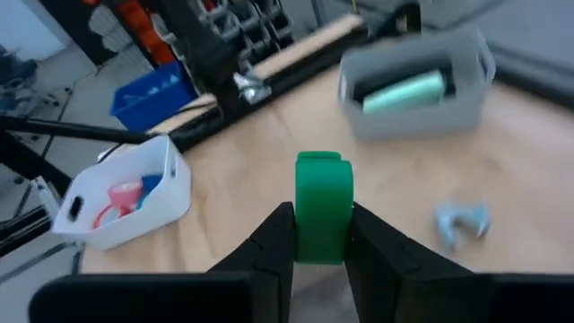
(1) Find the distance between the green stapler and the camera. Answer in inches.
Solution: 3.5 inches.
(2) Give me the longest visible dimension of the green stapler. Answer in inches.
Solution: 1.4 inches.
(3) How wide do my fingers need to spread to hold the green stapler? Answer in inches.
Solution: 0.7 inches.
